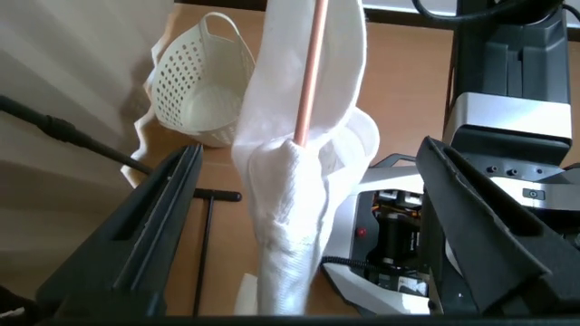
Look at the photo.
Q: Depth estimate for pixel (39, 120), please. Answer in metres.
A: 0.438
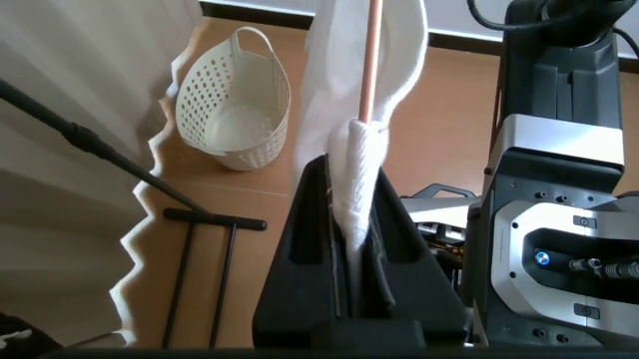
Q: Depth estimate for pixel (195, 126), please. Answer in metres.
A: 1.185
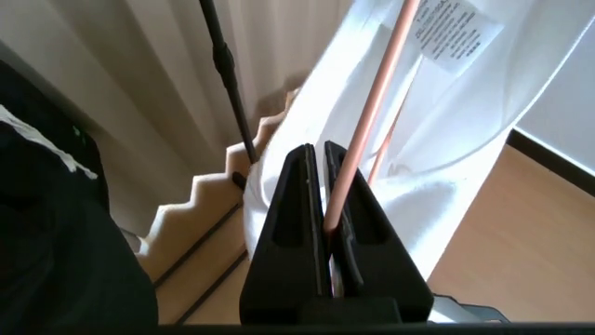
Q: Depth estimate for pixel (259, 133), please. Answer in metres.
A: 1.396
